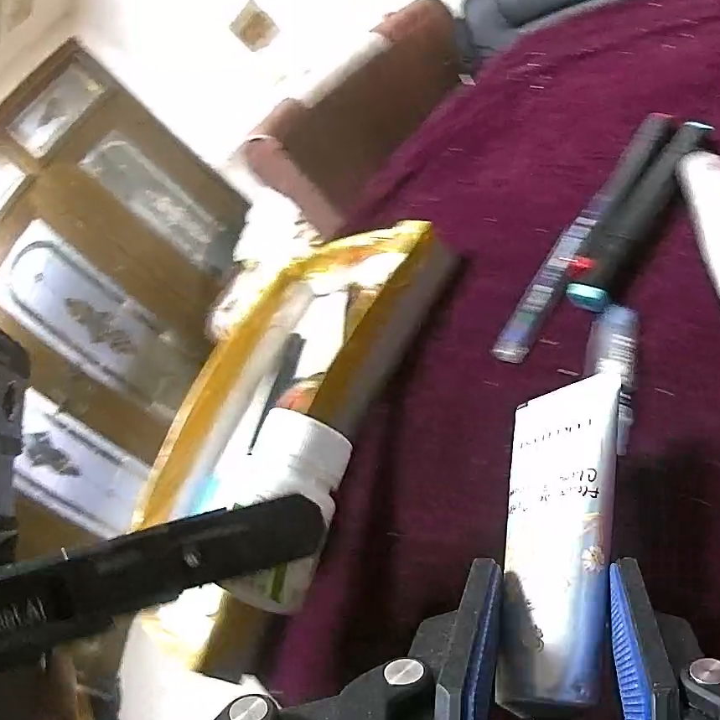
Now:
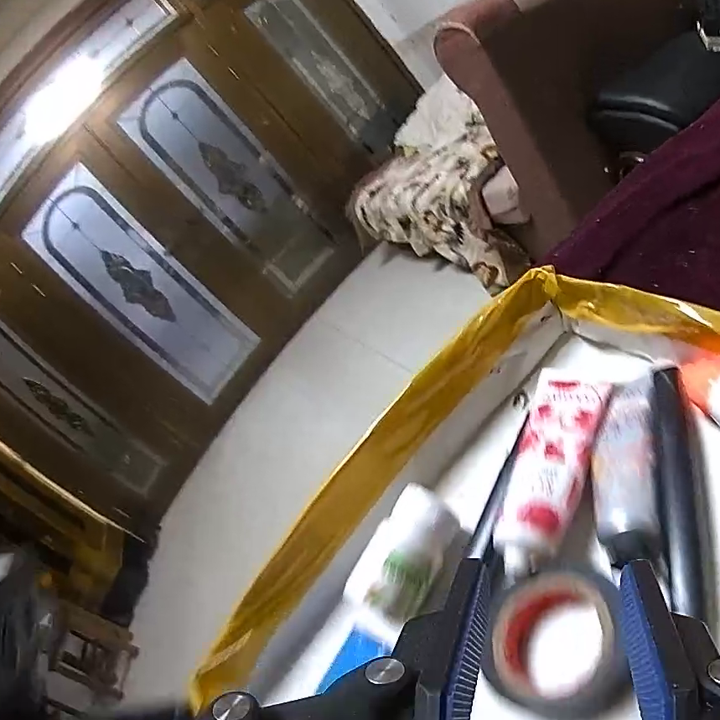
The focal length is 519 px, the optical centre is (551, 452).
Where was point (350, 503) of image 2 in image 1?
[202, 417]
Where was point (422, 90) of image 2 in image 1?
[249, 204]
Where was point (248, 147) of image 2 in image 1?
[110, 295]
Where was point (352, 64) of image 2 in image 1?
[185, 195]
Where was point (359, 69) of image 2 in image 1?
[192, 198]
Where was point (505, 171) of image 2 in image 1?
hidden
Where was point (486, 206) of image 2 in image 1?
hidden
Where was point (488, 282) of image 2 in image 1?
hidden
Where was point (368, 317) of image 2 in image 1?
hidden
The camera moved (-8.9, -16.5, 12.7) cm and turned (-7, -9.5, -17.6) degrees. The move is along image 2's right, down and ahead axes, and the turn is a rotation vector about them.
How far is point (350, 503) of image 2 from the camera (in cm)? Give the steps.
Match in image 1: (202, 417)
Lens distortion: too large to triangulate
Depth: about 23.4 cm
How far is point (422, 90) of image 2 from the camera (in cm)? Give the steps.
Match in image 1: (249, 204)
Lens distortion: too large to triangulate
Depth: about 256.8 cm
